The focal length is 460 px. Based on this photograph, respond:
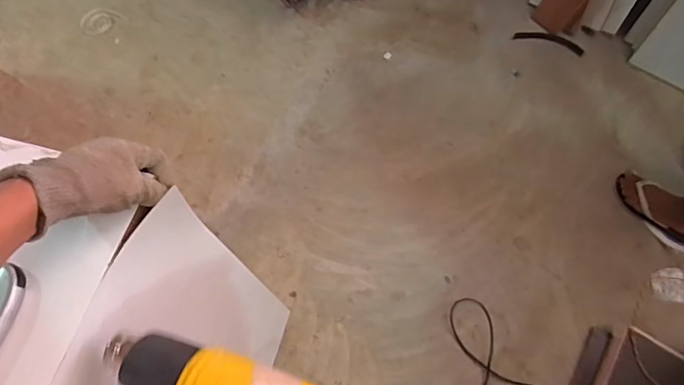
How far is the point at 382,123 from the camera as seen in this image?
1459 mm

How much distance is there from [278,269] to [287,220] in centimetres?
15.0

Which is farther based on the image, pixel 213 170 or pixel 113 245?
pixel 213 170

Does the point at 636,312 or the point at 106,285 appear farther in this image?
the point at 636,312

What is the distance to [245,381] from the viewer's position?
37.9 centimetres

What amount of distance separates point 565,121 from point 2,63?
1.816 meters

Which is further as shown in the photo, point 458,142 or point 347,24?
point 347,24

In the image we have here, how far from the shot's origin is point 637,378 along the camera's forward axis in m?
1.015

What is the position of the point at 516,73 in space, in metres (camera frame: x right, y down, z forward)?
(0.534, -0.364, 1.405)

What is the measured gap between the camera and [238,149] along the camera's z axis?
1437 mm

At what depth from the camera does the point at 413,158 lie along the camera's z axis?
56.27 inches

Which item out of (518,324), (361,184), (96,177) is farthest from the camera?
(361,184)

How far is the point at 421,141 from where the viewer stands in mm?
1434

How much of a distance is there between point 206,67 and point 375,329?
98.8cm

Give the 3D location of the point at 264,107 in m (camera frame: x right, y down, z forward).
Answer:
(-0.246, -0.271, 1.464)

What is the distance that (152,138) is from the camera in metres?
1.476

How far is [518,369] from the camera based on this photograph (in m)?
1.121

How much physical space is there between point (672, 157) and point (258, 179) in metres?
1.077

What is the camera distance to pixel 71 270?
0.445 metres

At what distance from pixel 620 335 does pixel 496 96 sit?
0.731 metres

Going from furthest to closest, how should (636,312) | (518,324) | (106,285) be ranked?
(518,324)
(636,312)
(106,285)

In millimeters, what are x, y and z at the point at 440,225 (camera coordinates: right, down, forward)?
(271, 91, 1269)

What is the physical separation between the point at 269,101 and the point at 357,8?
444 millimetres
